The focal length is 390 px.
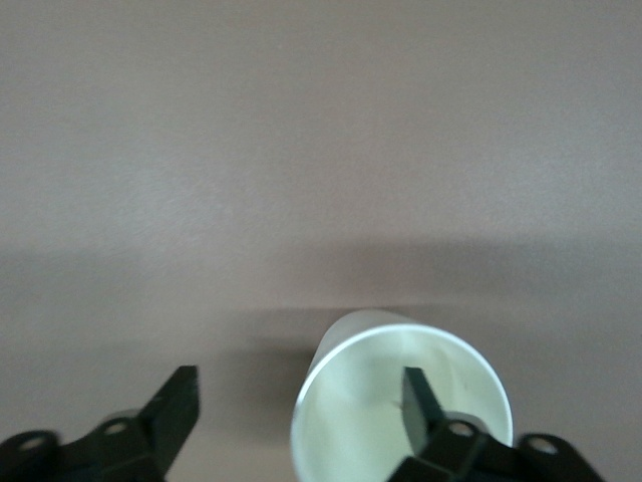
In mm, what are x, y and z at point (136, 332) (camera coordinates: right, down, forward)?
(-104, 48, 214)

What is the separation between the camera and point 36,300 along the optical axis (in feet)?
0.697

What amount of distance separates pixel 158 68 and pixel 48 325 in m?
0.154

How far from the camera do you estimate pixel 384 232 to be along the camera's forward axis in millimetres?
215

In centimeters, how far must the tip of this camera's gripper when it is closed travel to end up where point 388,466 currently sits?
5.5

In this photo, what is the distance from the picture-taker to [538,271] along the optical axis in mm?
217

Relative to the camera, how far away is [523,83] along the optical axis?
0.214 m

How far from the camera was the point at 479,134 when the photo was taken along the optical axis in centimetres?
21.4

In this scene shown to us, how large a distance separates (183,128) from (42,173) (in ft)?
0.265

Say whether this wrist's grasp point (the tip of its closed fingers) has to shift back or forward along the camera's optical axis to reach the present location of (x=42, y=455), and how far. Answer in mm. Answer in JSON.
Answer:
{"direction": "back", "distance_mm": 65}

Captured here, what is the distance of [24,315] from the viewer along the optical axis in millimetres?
213

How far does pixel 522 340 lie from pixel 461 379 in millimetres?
63

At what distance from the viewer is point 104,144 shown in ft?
0.691

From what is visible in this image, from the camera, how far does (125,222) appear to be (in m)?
0.212

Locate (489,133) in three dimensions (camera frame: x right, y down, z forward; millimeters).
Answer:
(91, -62, 215)

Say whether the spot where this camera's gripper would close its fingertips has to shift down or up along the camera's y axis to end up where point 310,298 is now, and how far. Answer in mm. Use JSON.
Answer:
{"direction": "up", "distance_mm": 33}

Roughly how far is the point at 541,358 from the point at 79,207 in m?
0.271

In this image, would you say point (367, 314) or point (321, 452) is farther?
point (367, 314)

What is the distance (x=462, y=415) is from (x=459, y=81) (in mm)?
173

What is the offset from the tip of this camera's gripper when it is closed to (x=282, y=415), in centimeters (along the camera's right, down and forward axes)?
(-1.3, 3.3, 5.3)

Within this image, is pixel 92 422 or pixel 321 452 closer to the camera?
pixel 321 452

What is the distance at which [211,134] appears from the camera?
212mm

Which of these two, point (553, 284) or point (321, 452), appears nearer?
point (321, 452)

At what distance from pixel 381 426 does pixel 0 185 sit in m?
0.244

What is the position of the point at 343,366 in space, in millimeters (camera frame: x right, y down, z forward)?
(11, 67, 216)
